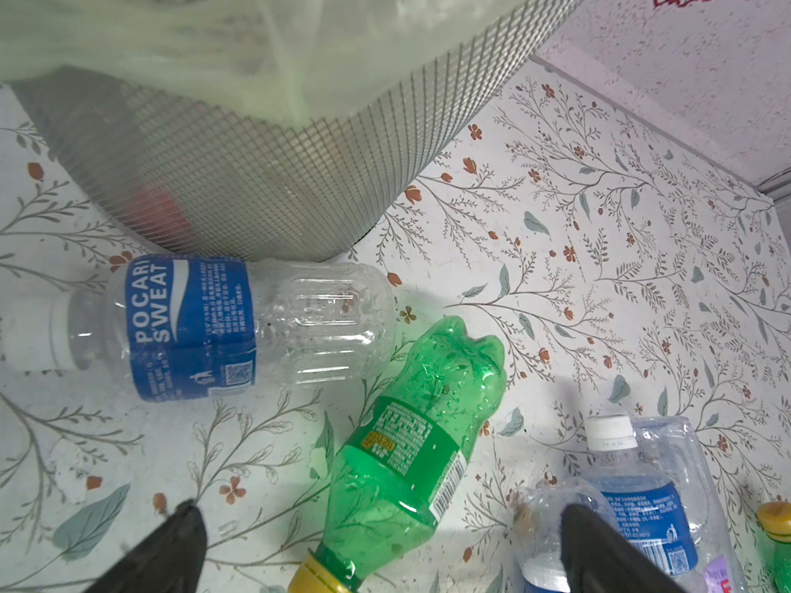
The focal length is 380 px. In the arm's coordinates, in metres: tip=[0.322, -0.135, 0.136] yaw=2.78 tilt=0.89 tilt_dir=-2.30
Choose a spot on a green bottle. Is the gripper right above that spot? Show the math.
Green bottle: at (402, 460)
Spot straight below the gripper: (297, 486)
Offset right in the image ≈ 0.037 m
Offset up in the image ≈ 0.013 m
Image right, in the arm's axes = (cos(yaw), sin(yaw)) = (cos(2.78), sin(2.78)) = (-0.935, 0.354)
Image up, in the arm's axes = (-sin(yaw), cos(yaw)) = (-0.354, -0.935)
Move = offset right × image right + offset up × image up = 0.037 × (-0.935, 0.354) + 0.013 × (-0.354, -0.935) = (-0.039, 0.001) m
New position = tip + move = (0.322, -0.135) + (-0.039, 0.001) = (0.283, -0.134) m
Distance to move = √((-0.039)² + 0.001²) = 0.039 m
Lined up (within 0.02 m)? 0.039 ≥ 0.02, so no
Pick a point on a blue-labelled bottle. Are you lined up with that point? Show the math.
Blue-labelled bottle: at (193, 327)
Spot straight below the gripper: (297, 486)
Offset right in the image ≈ -0.058 m
Offset up in the image ≈ 0.062 m
Image right, in the arm's axes = (cos(yaw), sin(yaw)) = (cos(2.78), sin(2.78)) = (-0.935, 0.354)
Image up, in the arm's axes = (-sin(yaw), cos(yaw)) = (-0.354, -0.935)
Move = offset right × image right + offset up × image up = -0.058 × (-0.935, 0.354) + 0.062 × (-0.354, -0.935) = (0.032, -0.079) m
New position = tip + move = (0.322, -0.135) + (0.032, -0.079) = (0.354, -0.214) m
Distance to move = √(0.032² + (-0.079)²) = 0.085 m
Lined up (within 0.02 m)? 0.085 ≥ 0.02, so no
